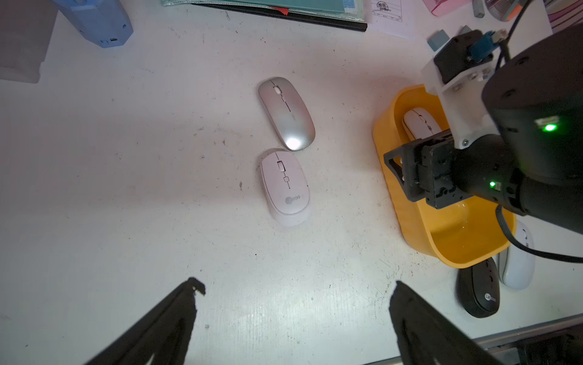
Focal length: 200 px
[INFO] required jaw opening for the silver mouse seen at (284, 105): 5.7 cm
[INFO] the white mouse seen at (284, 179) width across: 5.7 cm
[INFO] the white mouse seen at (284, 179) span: 9.9 cm
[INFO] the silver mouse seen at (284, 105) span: 11.2 cm
